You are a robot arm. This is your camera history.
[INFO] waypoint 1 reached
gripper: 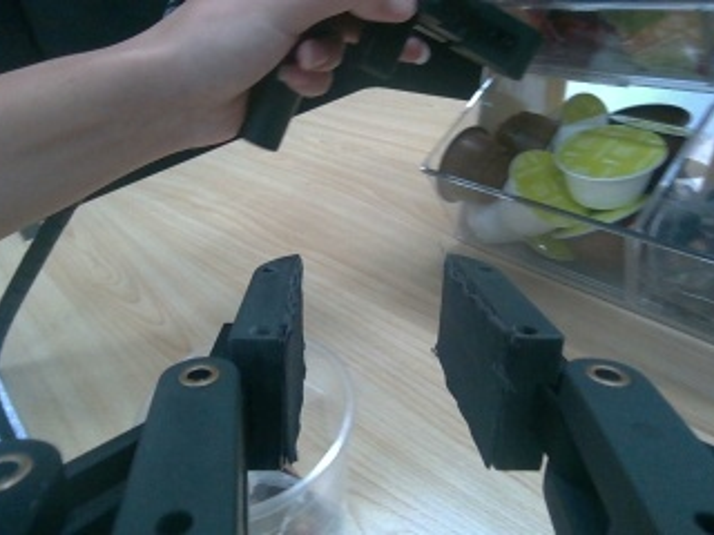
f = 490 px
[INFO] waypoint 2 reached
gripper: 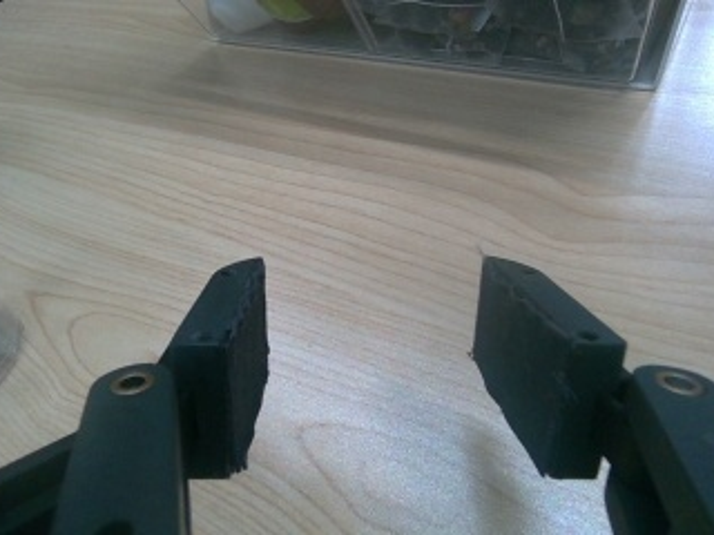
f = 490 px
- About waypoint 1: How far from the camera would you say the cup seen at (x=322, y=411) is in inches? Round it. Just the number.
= 10
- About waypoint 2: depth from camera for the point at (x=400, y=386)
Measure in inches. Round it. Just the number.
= 5
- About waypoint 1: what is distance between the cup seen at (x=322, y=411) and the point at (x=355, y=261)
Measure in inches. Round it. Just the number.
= 6
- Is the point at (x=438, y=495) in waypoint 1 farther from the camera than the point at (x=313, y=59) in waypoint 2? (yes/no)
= No
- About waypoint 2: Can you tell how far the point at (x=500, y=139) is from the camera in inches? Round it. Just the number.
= 8
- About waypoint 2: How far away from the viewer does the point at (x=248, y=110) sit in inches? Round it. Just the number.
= 10
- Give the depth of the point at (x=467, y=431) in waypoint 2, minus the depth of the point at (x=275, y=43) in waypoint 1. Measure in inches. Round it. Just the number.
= -3
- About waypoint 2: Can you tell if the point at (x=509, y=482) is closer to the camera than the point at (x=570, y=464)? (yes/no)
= No
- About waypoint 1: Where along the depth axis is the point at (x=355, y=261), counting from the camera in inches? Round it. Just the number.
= 15
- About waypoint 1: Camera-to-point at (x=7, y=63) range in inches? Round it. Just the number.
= 38
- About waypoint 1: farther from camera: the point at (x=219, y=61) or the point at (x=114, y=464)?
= point at (x=219, y=61)
